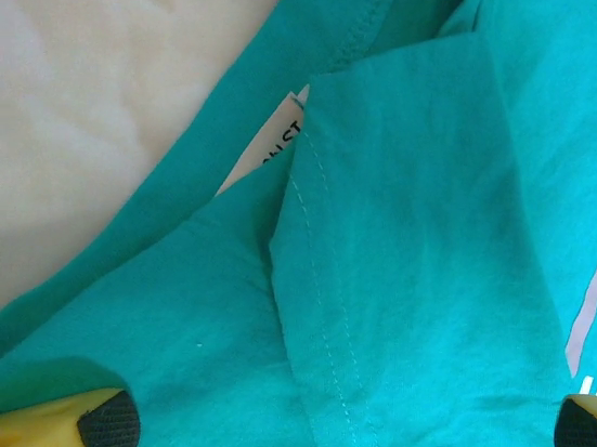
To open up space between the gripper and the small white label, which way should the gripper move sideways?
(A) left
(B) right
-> (B) right
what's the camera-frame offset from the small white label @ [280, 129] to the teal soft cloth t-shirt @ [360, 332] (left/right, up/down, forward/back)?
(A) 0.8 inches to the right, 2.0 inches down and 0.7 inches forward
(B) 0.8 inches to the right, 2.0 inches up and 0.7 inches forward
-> (A) 0.8 inches to the right, 2.0 inches down and 0.7 inches forward
